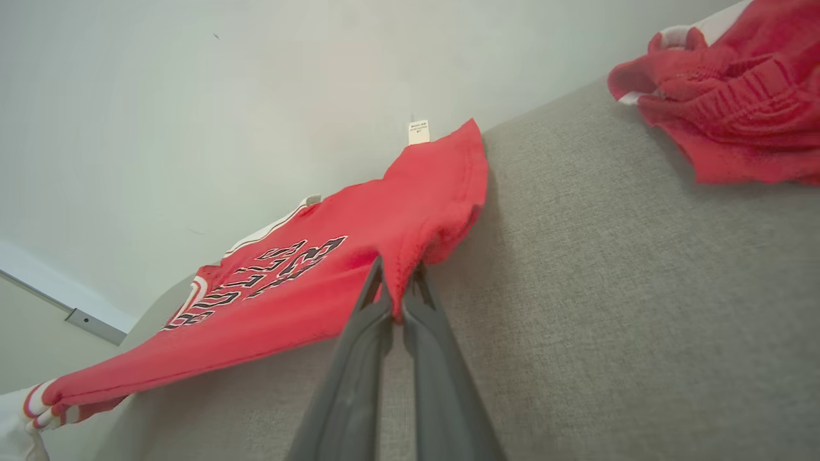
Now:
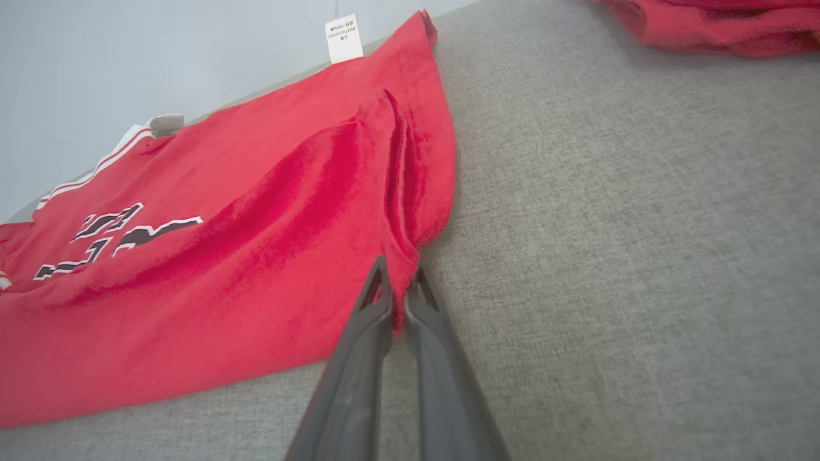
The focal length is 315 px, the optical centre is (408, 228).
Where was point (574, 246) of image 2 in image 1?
[639, 382]
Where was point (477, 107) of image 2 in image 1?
[546, 234]
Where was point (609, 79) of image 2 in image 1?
[667, 210]
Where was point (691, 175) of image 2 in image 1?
[748, 316]
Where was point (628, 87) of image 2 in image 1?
[686, 218]
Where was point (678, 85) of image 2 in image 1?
[734, 217]
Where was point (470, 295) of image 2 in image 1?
[550, 421]
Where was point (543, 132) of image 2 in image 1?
[607, 264]
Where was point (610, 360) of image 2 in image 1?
out of view
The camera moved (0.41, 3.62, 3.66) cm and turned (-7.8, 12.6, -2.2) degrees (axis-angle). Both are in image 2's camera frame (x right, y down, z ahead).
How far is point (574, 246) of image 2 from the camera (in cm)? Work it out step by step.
Match in image 1: (639, 382)
Lens distortion: small
With the camera's turn undone = (639, 382) rotated by (7.8, -12.6, 2.2) degrees = (533, 324)
Parallax in y = 324 - 246 = 78 px
Pixels from centre = 324 - 228 = 96 px
Depth = (focal length * move down - pixels from centre * move ahead) / parallax = (315 * 3.62 - 96 * 3.66) / 78 = (1140.3 - 351.36) / 78 = 788.94 / 78 = 10.1 cm
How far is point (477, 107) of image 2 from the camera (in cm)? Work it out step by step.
Match in image 1: (546, 234)
Lens distortion: small
With the camera's turn undone = (546, 234) rotated by (7.8, -12.6, 2.2) degrees = (470, 196)
Parallax in y = 196 - 107 = 89 px
Pixels from centre = 196 - 228 = -32 px
Depth = (focal length * move down - pixels from centre * move ahead) / parallax = (315 * 3.62 - (-32) * 3.66) / 89 = (1140.3 - (-117.12)) / 89 = 1257.42 / 89 = 14.1 cm
